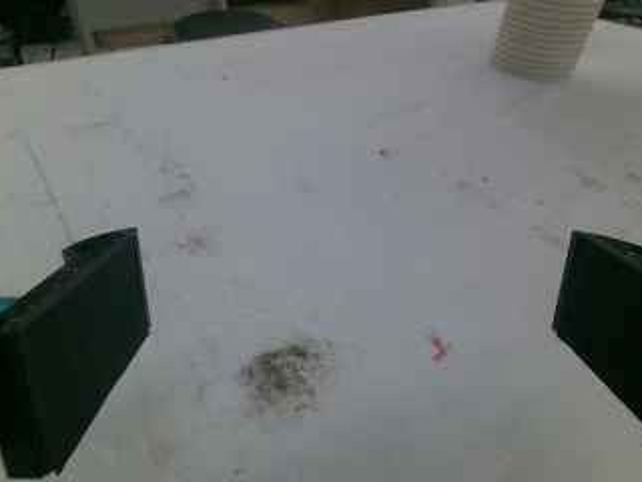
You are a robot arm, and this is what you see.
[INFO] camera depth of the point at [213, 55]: 0.378 metres
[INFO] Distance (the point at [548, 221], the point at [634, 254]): 0.146 metres
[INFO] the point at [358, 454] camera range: 0.123 metres
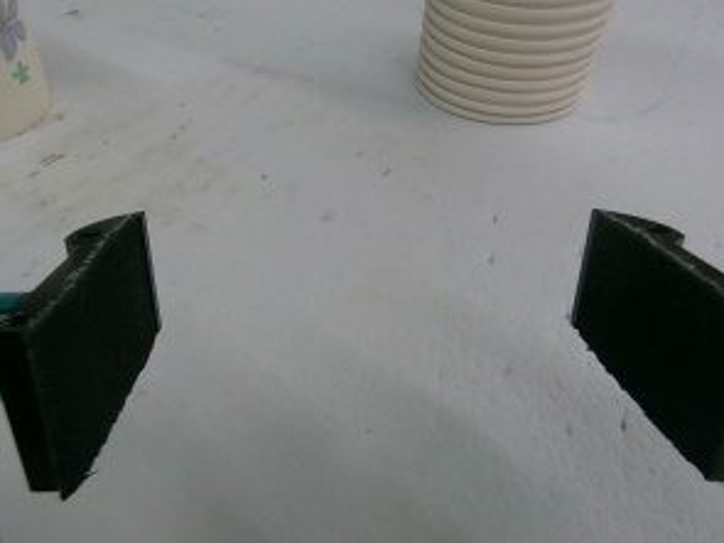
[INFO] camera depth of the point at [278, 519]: 0.113 metres
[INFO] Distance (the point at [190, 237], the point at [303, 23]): 0.169 metres
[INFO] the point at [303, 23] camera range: 0.284 metres
